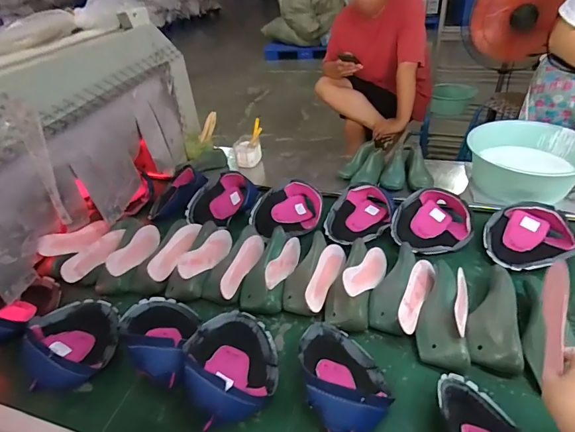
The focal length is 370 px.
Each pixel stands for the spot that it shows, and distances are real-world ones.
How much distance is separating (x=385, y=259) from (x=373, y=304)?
150 millimetres

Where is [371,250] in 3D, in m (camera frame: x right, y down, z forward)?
(0.196, 0.081, 0.863)

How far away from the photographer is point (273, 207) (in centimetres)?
104.6

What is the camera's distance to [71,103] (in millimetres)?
880

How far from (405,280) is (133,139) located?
2.804ft

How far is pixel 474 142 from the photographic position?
1.102 m

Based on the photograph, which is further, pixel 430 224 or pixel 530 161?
pixel 530 161

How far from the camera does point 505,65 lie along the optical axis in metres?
2.030

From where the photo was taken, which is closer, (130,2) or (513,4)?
(130,2)

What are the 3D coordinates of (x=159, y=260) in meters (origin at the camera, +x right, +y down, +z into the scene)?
(-0.304, 0.105, 0.884)

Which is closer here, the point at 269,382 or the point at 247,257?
the point at 269,382

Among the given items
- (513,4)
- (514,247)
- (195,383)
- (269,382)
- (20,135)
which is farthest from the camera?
(513,4)

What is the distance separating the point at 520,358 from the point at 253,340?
482 millimetres

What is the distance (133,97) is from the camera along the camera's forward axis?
108.3 centimetres

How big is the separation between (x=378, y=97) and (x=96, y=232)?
61.75 inches

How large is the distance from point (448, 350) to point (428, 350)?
33 mm

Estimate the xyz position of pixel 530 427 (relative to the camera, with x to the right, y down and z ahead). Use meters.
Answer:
(0.393, 0.343, 0.603)

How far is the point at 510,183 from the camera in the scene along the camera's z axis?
102.4 centimetres

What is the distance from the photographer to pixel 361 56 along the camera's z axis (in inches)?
75.71

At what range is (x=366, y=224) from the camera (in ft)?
3.290

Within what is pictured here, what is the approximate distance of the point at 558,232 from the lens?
874 mm

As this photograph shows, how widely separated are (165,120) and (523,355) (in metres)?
1.144

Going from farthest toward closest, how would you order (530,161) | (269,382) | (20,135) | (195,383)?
(530,161), (20,135), (269,382), (195,383)
